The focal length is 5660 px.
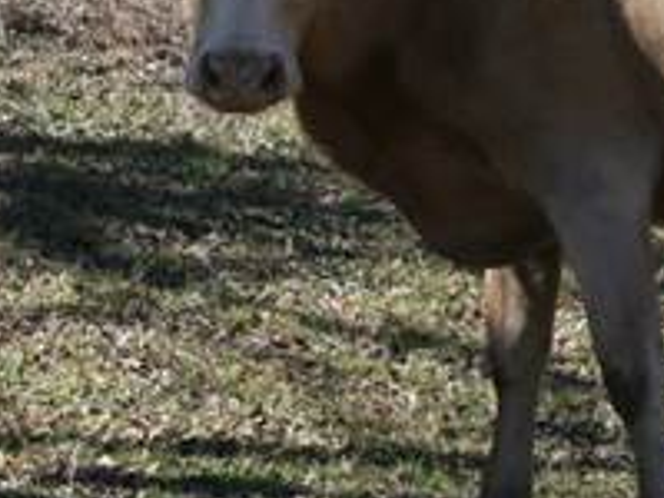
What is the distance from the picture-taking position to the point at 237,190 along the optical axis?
57.7 feet

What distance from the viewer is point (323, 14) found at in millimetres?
12153

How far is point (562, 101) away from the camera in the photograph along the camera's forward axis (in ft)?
40.2

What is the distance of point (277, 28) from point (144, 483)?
2.24 metres

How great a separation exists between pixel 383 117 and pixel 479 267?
0.65 metres

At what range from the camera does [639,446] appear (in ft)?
40.7

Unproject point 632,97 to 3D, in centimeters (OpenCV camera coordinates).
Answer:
(66, -33, 1241)

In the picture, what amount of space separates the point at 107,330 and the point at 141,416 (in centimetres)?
114

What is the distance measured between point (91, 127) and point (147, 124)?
0.75ft

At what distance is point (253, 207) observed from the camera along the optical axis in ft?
56.9

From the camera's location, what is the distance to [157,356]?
15017 millimetres

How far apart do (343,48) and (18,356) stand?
2847 millimetres

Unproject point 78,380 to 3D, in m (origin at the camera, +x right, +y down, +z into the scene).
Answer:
(-0.65, 0.34, 14.64)

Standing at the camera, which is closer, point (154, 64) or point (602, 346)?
point (602, 346)

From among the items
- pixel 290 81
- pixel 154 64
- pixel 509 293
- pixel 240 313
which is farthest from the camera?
pixel 154 64

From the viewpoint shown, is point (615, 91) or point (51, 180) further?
point (51, 180)

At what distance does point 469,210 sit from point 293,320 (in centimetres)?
308

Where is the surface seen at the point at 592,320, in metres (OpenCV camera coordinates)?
(0.56, 0.15, 12.26)

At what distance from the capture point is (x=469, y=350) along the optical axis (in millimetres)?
15487

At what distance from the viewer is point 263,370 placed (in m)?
15.0

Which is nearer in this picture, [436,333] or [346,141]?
[346,141]

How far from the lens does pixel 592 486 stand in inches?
539

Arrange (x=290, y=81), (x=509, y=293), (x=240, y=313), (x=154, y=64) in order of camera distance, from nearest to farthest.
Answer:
(x=290, y=81) < (x=509, y=293) < (x=240, y=313) < (x=154, y=64)
